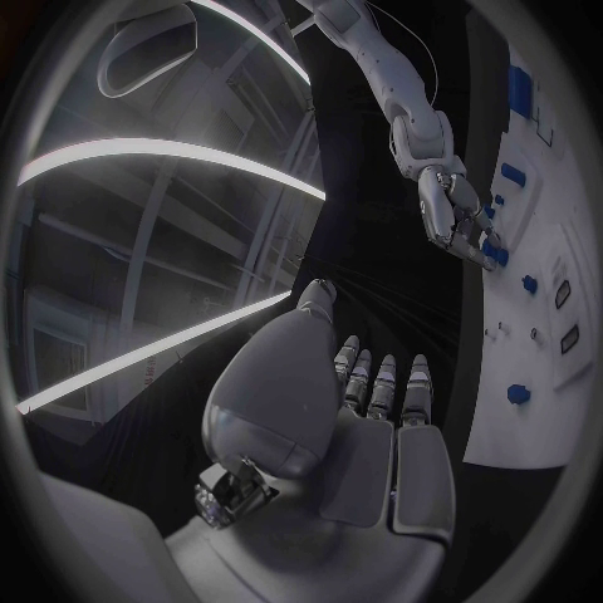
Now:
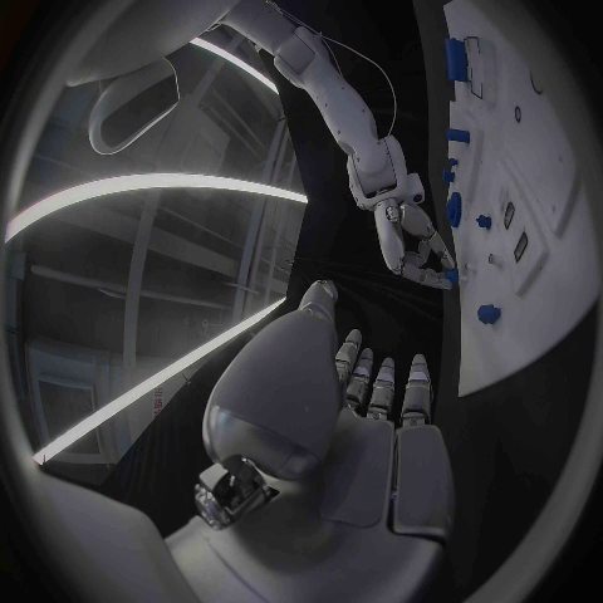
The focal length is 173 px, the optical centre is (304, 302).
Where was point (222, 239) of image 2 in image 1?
[235, 220]
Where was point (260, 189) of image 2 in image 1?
[279, 176]
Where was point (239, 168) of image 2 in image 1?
[260, 152]
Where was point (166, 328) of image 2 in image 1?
[167, 298]
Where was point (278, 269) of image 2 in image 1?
[287, 261]
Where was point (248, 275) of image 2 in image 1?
[255, 261]
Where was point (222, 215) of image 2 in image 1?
[237, 196]
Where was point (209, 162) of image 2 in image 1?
[230, 140]
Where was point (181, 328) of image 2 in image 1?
[182, 301]
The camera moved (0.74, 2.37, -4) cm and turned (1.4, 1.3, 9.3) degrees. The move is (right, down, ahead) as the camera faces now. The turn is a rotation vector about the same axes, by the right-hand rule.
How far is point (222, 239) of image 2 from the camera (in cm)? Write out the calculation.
Same point in image 1: (235, 220)
Lens distortion: too large to triangulate
Depth ≈ 208.3 cm
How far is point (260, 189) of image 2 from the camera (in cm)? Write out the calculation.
Same point in image 1: (279, 176)
Lens distortion: too large to triangulate
Depth ≈ 162.7 cm
